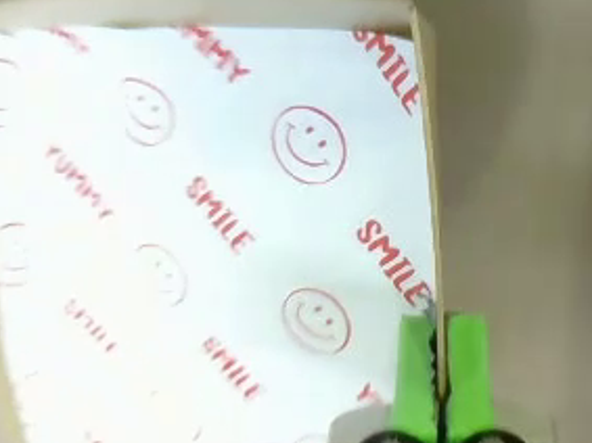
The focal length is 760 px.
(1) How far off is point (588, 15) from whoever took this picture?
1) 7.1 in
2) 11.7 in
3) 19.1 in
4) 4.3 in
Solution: 1
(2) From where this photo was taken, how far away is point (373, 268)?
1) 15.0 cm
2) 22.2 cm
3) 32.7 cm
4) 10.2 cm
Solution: 1
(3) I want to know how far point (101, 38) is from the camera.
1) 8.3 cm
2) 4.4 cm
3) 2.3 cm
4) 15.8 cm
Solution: 4
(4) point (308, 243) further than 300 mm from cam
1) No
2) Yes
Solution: 1
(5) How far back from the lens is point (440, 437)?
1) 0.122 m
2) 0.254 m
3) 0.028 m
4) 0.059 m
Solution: 1
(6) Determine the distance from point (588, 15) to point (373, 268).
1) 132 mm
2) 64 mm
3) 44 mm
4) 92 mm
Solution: 4
